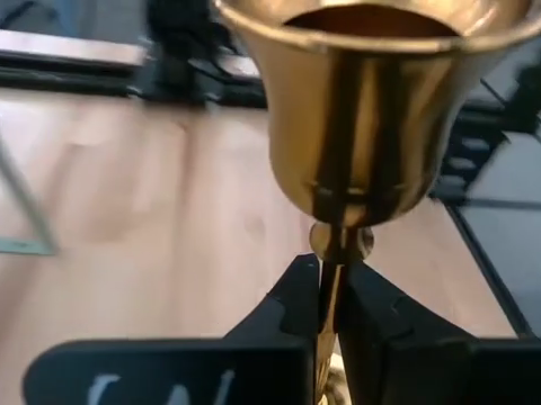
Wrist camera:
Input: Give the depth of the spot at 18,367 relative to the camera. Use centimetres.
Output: 27.2
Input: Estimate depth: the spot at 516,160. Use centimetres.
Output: 215.5
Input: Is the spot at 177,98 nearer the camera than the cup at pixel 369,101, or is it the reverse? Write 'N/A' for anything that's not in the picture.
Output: cup at pixel 369,101
